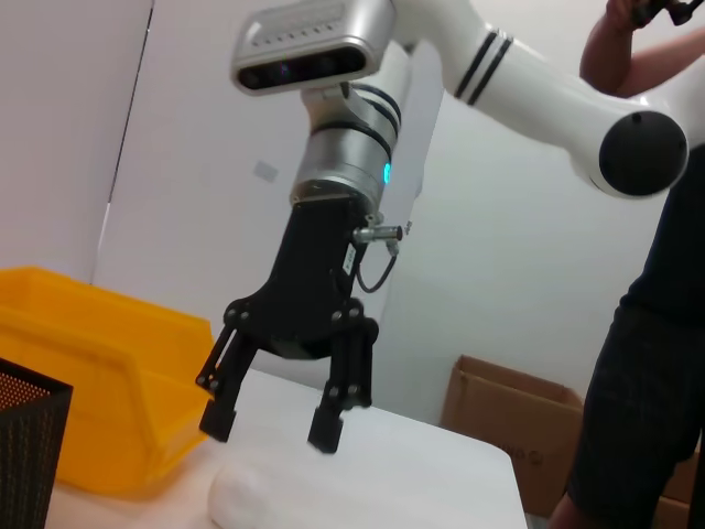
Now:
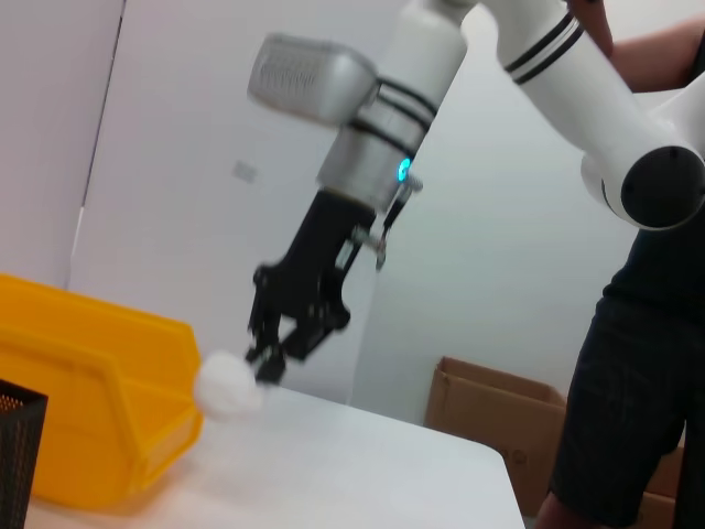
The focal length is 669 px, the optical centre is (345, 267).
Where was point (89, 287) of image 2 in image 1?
[114, 280]
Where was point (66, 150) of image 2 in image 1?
[94, 148]
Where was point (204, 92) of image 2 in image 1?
[227, 94]
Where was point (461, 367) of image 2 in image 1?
[478, 366]
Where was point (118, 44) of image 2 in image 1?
[146, 46]
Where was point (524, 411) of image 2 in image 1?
[541, 412]
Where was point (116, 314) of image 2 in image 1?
[138, 309]
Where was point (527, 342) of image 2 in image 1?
[545, 343]
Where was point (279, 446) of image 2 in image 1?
[291, 440]
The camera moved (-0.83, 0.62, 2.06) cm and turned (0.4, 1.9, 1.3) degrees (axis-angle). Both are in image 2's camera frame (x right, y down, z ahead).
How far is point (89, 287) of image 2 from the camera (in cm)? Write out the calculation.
Same point in image 1: (114, 280)
Lens distortion: small
Corrected for the turn = (114, 280) rotated by (-0.4, -1.9, -1.3) degrees = (89, 290)
Parallax in y = 290 - 287 = 3 px, too small to triangulate
Depth ≈ 88.6 cm
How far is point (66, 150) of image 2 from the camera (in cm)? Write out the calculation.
Same point in image 1: (94, 148)
Lens distortion: small
Corrected for the turn = (94, 148) rotated by (-0.4, -1.9, -1.3) degrees = (66, 157)
Parallax in y = 157 - 150 = 7 px, too small to triangulate
Depth ≈ 81.0 cm
